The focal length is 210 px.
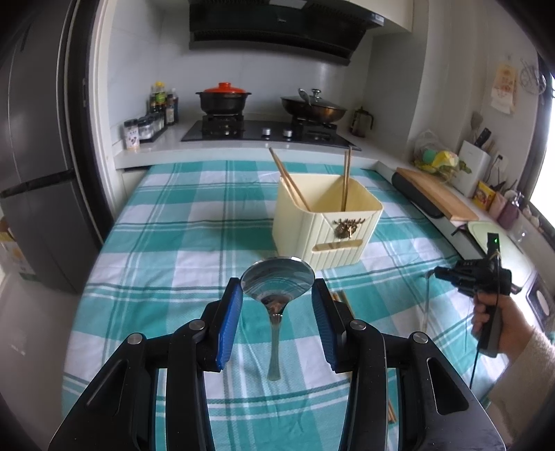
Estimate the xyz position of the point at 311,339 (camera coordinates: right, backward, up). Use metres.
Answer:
(0.050, -0.268, -0.152)

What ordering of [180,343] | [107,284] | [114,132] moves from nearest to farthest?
[180,343] → [107,284] → [114,132]

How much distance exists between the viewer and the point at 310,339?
267 mm

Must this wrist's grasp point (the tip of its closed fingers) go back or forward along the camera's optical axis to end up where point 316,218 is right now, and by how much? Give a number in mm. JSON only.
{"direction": "forward", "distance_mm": 157}

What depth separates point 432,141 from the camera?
771 millimetres

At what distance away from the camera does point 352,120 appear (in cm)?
121.7

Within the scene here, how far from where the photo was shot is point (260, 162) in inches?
27.65

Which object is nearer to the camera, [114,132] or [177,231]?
[177,231]

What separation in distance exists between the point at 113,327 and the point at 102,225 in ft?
2.105

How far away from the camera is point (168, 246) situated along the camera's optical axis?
369mm

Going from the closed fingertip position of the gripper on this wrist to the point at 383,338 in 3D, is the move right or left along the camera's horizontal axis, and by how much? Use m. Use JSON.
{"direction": "right", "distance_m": 0.043}

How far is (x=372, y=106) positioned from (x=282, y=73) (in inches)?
22.52

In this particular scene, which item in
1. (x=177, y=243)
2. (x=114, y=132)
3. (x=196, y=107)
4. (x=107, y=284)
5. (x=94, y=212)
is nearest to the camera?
(x=107, y=284)

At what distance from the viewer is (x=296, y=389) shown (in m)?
0.209

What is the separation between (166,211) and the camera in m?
0.456

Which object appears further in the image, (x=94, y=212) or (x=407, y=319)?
(x=94, y=212)

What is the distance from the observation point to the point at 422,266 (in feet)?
1.320

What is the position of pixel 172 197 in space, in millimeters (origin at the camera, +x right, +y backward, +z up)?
(-264, -502, 83)

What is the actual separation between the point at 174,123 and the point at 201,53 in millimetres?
433

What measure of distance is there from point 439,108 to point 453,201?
61.2cm

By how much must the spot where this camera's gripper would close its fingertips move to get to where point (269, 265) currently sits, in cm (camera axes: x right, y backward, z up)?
(-0.4, -0.4, 1.2)

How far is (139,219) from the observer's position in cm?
42.2

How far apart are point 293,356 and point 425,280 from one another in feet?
1.080

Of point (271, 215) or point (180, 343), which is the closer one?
point (180, 343)

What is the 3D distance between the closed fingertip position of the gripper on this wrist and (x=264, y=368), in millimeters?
171

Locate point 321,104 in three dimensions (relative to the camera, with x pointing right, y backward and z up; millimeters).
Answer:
(194, -789, 533)

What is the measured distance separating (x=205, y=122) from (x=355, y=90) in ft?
3.156
